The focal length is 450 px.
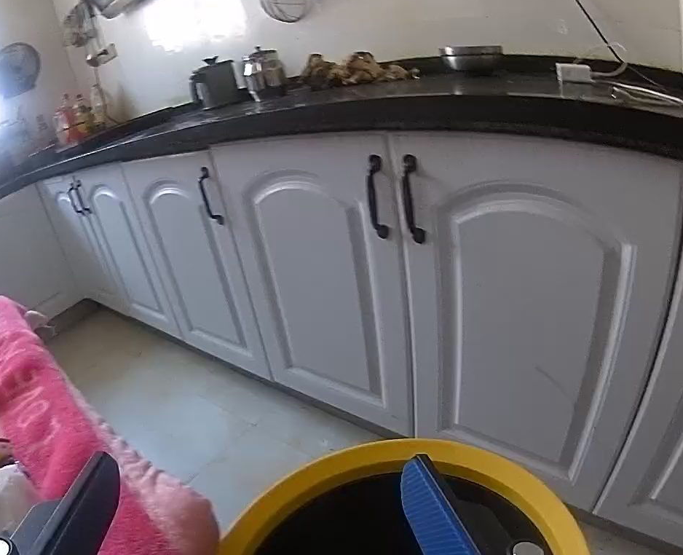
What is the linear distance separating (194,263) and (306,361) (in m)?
0.373

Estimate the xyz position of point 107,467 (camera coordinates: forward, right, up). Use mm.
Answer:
(94, -58, -47)

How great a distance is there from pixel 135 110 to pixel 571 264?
1.987 meters

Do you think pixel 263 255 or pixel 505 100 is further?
pixel 263 255

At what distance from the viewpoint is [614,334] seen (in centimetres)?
50.3

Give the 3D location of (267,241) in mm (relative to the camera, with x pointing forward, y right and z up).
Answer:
(855, -141, 71)

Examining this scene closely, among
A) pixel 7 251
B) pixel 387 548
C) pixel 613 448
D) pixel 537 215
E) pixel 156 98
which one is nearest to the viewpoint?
pixel 387 548

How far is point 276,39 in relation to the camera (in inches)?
49.55

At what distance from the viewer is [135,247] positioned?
4.021 feet

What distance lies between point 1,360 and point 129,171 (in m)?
0.708

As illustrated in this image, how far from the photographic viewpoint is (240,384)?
1245 millimetres

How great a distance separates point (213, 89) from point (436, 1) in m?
0.757

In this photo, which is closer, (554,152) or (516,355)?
(554,152)

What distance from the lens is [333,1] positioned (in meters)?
1.086

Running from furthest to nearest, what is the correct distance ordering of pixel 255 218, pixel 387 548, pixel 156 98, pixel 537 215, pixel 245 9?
pixel 156 98 → pixel 245 9 → pixel 255 218 → pixel 537 215 → pixel 387 548

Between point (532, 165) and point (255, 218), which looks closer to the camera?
point (532, 165)

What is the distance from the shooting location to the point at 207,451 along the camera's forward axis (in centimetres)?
103.3

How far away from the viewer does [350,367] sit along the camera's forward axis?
0.880 m

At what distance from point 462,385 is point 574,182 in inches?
15.33

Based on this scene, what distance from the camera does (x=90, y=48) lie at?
1.820 meters

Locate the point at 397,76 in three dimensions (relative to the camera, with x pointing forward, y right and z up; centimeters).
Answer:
(96.4, 14.6, 46.9)

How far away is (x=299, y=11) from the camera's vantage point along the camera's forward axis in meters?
1.152

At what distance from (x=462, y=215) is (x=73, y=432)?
51.9 cm
